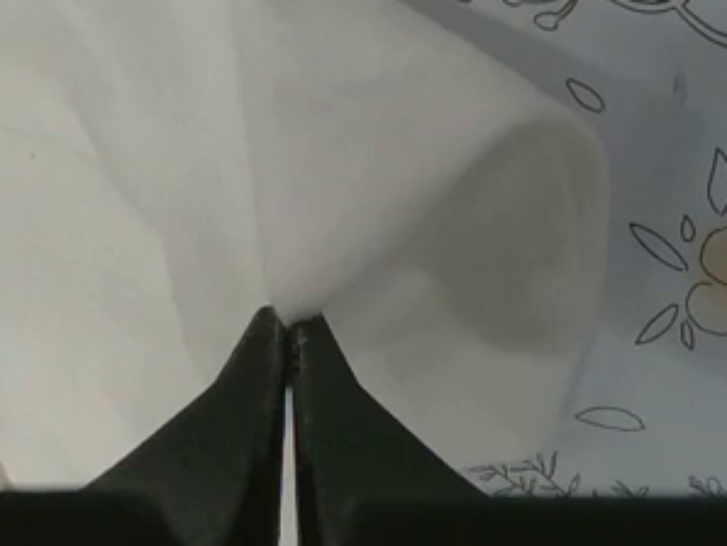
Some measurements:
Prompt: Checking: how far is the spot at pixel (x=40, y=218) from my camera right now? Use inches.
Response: 7.7 inches

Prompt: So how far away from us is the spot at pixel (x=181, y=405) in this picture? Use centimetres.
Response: 20.9 centimetres

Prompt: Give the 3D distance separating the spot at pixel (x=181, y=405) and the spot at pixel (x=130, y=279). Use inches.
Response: 1.2 inches

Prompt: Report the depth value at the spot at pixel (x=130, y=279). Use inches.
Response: 7.7 inches

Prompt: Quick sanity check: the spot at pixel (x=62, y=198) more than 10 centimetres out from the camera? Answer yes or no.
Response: Yes

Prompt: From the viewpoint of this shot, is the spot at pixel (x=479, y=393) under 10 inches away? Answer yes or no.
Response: Yes

